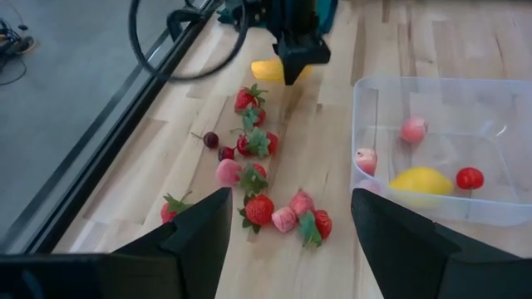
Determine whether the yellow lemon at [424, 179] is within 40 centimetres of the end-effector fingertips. yes
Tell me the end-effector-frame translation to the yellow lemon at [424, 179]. right 15.1 centimetres / down 6.6 centimetres / forward 15.5 centimetres
